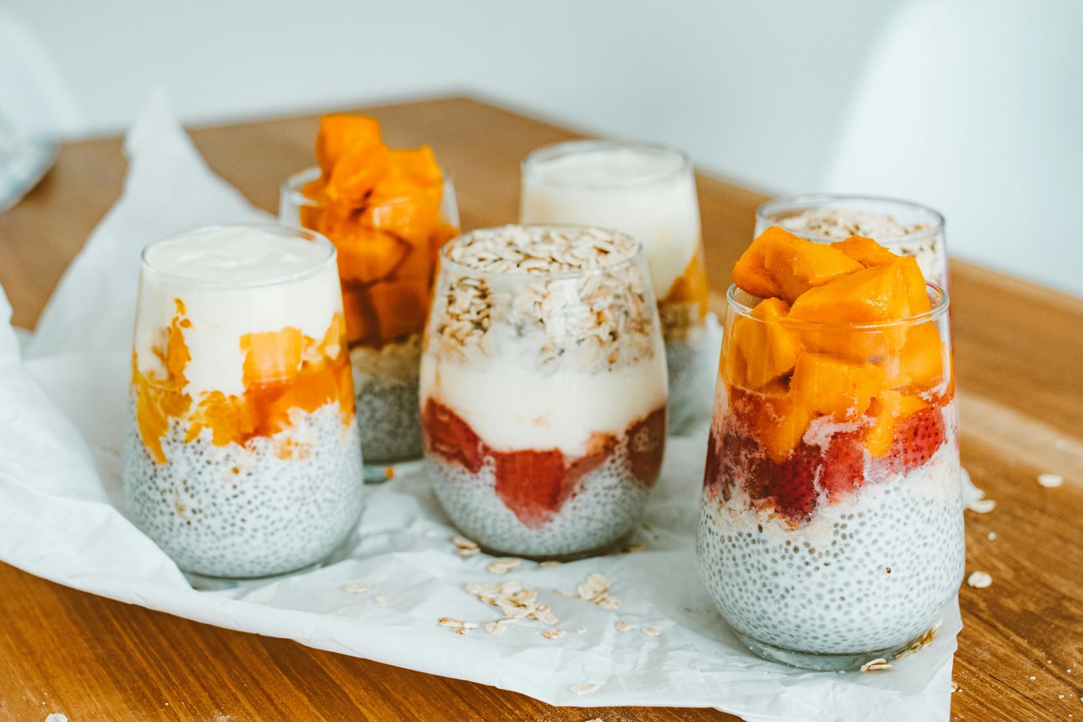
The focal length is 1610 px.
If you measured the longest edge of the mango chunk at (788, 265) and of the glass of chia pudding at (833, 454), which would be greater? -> The glass of chia pudding.
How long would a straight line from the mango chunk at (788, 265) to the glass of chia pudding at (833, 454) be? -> 5.8 cm.
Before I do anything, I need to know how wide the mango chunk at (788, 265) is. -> 2.1 cm.
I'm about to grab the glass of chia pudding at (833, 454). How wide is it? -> 7.5 cm.
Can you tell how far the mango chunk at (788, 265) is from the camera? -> 48.3 cm.
